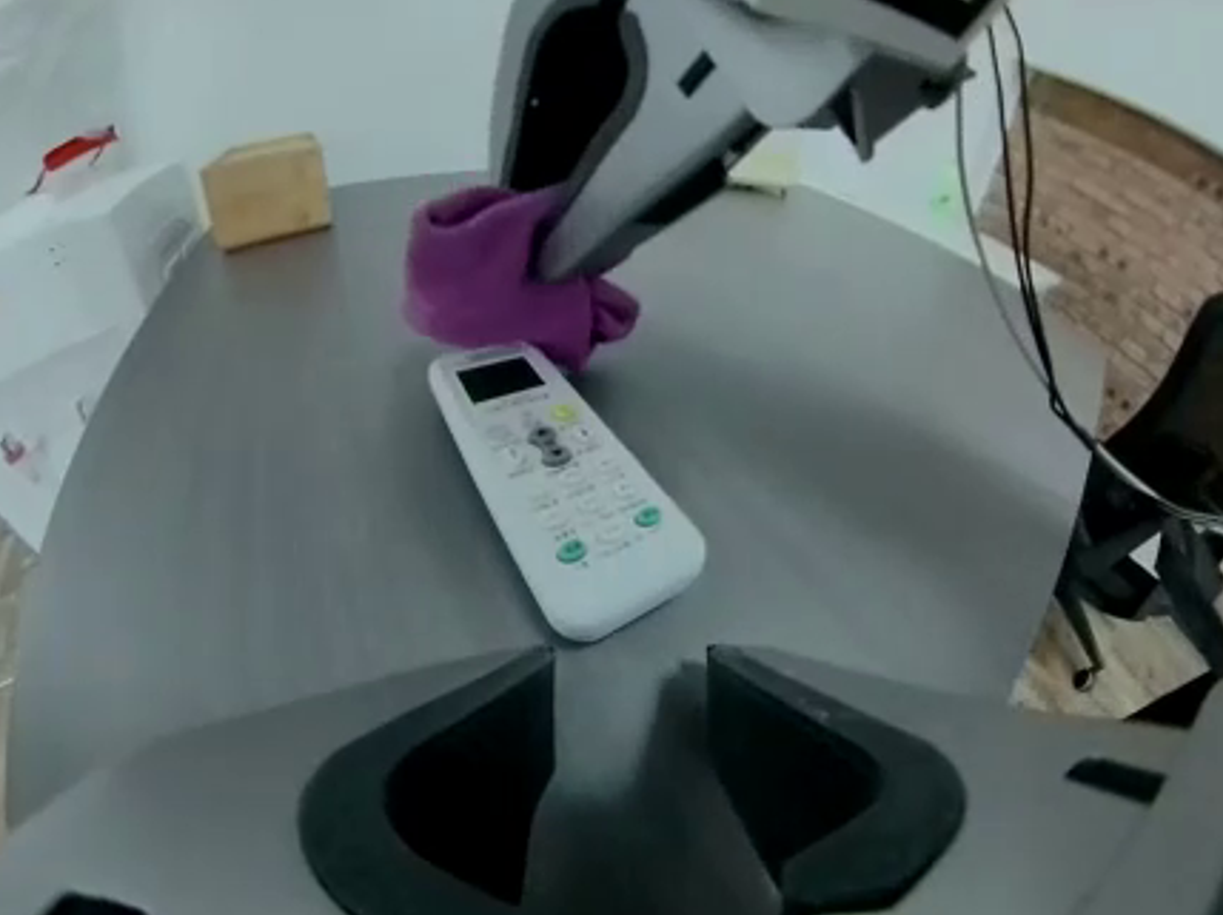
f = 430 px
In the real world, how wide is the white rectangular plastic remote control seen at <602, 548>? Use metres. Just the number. 0.05
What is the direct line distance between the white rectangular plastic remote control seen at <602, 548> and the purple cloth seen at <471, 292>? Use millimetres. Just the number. 98
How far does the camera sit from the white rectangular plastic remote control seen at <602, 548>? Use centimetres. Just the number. 11
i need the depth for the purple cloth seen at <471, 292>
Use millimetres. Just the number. 140
